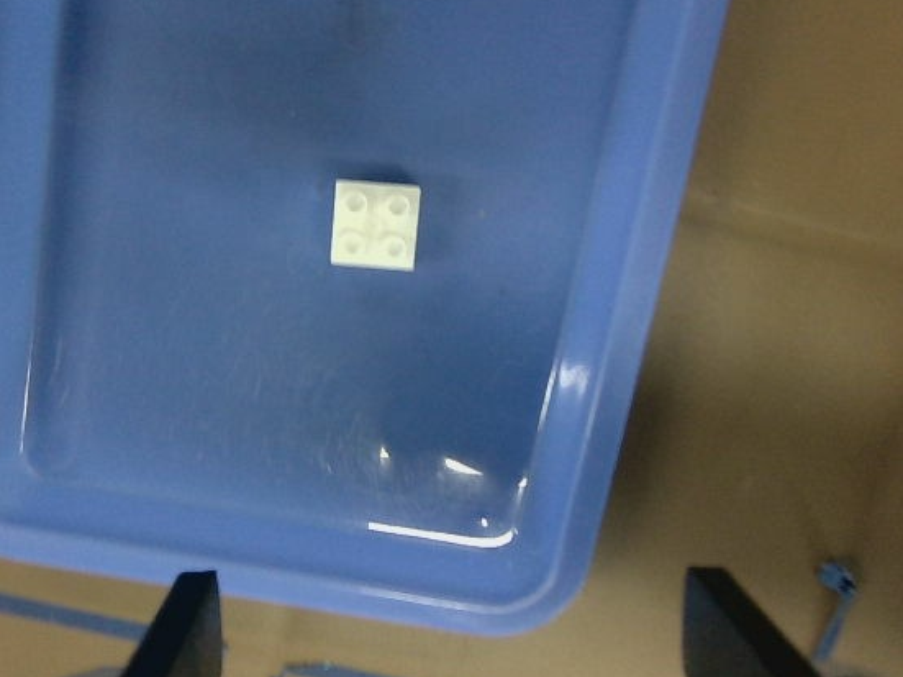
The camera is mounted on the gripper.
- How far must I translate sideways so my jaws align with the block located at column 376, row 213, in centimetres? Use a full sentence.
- The sideways correction needed to align the end effector with the block located at column 376, row 213 is 2.1 cm to the left.
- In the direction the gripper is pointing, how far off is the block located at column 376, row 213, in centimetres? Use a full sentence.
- Along the gripper's pointing direction, the block located at column 376, row 213 lies ahead of the fingertips by 13.6 cm.
